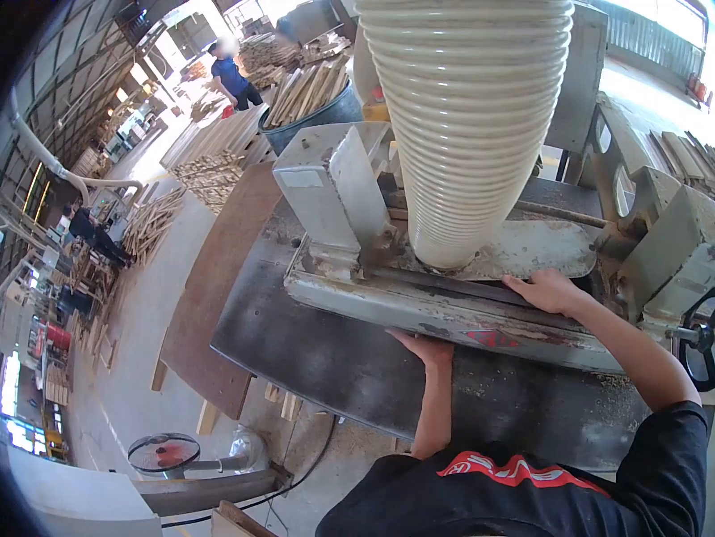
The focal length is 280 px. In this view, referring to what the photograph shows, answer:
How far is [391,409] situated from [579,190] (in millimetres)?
870

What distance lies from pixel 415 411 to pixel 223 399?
2.298 ft

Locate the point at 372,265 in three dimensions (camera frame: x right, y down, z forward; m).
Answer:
(0.029, -0.007, 0.529)

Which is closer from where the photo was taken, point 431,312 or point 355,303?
point 431,312

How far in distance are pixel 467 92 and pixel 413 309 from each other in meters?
0.410

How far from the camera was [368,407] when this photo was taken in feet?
1.912

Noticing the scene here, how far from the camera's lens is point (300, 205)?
42.5 cm

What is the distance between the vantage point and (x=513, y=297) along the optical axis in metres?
0.397

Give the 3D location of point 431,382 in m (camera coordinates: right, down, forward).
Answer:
(0.144, 0.226, 0.496)

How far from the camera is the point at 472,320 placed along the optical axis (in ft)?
1.428

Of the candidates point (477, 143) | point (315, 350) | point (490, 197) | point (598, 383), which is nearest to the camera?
point (477, 143)

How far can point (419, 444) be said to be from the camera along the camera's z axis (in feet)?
1.317

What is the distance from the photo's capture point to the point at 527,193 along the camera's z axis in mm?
707

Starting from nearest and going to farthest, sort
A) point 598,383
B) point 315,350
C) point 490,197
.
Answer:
point 490,197, point 598,383, point 315,350

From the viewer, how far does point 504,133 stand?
13.3 centimetres

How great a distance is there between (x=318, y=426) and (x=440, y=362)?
3.846 ft

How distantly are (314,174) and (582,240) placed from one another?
0.509 m

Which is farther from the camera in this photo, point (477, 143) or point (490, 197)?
point (490, 197)

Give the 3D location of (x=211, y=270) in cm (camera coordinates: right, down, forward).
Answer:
(-67.0, 0.4, 113.0)

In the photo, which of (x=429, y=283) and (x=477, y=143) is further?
(x=429, y=283)

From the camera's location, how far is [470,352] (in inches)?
23.07

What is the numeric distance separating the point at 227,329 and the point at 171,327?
52.2 centimetres

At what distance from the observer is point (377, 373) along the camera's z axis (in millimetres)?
620
